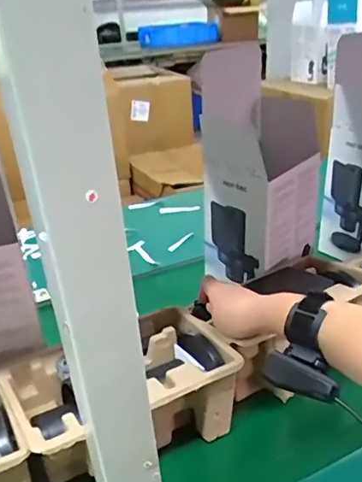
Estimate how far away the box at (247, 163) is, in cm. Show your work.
Opposite edges: (250, 42), (265, 272)
Physical size ≈ 34.5 cm
Size in pixels = sqrt((265 - 250)^2 + (272 - 42)^2) = 230 px
Focal length ≈ 510 px
Distance = focal length * physical size / size in pixels = 510 * 34.5 / 230 = 76.5 cm
